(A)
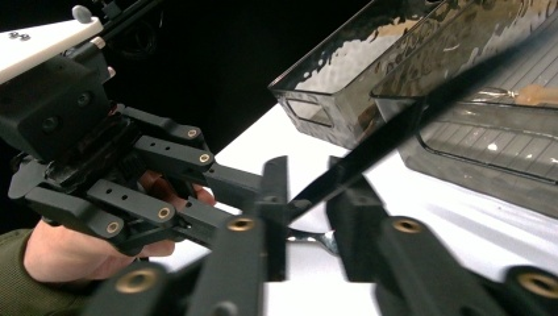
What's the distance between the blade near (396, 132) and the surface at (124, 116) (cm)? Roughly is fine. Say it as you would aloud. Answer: sixteen centimetres
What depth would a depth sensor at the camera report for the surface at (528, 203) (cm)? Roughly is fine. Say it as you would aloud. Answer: sixteen centimetres
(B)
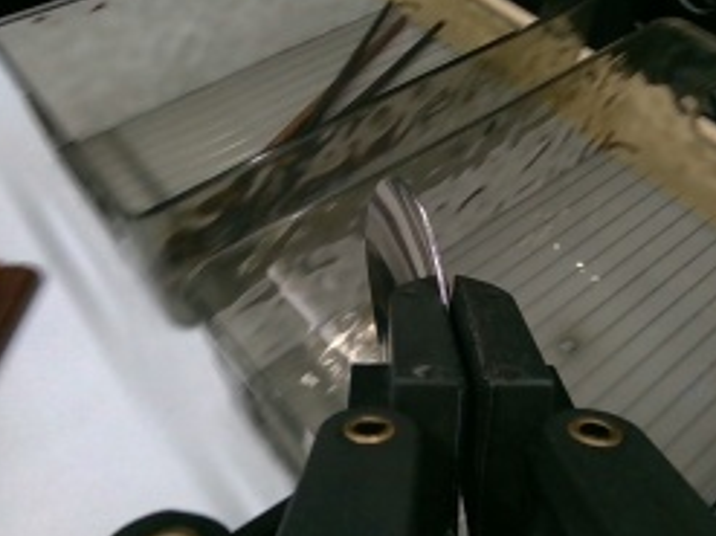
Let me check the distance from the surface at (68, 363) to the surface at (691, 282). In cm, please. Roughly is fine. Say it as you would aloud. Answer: twenty-eight centimetres
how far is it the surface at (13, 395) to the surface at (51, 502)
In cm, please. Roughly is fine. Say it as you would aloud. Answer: five centimetres
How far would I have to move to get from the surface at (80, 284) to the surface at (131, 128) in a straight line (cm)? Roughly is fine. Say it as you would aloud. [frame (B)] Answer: eleven centimetres
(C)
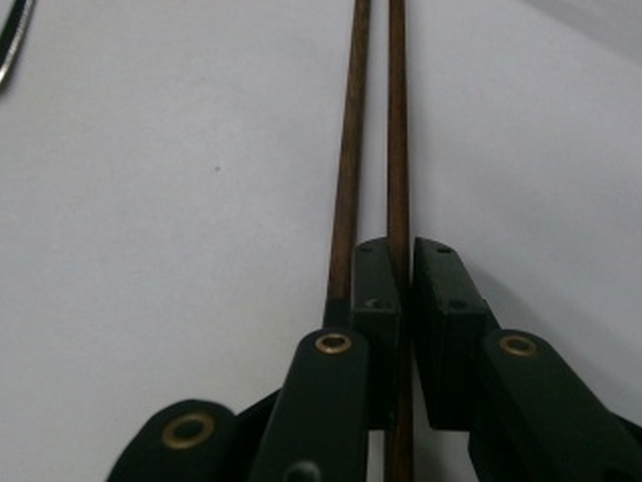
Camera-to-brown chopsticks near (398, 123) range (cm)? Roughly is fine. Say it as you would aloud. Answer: thirteen centimetres
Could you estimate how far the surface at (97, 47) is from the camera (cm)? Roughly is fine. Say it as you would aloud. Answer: sixteen centimetres
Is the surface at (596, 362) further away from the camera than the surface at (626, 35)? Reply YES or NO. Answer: NO
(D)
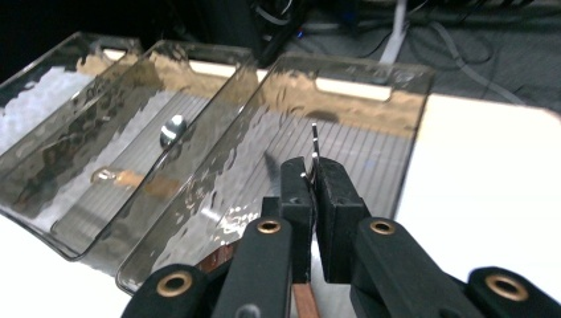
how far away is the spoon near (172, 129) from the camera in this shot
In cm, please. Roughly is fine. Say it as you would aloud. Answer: thirty-six centimetres
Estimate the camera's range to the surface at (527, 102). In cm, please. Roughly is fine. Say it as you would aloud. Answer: one hundred twelve centimetres
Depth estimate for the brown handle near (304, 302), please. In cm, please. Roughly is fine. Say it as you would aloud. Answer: twenty-one centimetres
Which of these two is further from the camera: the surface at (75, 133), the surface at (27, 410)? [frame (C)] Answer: the surface at (75, 133)
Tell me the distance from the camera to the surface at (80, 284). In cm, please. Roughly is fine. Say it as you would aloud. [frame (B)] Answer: thirty centimetres
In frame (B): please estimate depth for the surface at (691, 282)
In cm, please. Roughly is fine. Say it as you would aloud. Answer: twenty-nine centimetres
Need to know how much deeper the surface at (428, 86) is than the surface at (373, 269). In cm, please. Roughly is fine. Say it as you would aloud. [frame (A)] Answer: sixteen centimetres
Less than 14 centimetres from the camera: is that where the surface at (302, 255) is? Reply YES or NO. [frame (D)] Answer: YES
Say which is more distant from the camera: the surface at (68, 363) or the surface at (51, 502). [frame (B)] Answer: the surface at (68, 363)
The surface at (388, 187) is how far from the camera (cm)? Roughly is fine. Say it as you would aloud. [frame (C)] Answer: twelve centimetres
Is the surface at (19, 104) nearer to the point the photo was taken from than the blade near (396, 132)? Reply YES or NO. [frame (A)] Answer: NO
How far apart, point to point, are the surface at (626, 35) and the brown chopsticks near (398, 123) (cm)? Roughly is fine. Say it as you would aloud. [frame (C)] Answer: eight centimetres
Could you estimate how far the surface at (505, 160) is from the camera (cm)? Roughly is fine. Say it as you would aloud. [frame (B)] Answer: twenty-nine centimetres
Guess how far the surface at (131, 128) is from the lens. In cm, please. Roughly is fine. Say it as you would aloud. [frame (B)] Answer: thirty-seven centimetres
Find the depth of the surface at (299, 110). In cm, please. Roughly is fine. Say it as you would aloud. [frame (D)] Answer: thirty-five centimetres
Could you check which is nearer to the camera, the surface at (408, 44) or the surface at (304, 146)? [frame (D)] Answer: the surface at (304, 146)
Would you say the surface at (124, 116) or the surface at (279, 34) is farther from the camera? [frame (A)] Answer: the surface at (279, 34)
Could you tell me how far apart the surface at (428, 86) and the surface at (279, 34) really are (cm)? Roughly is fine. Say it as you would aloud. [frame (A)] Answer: one hundred two centimetres
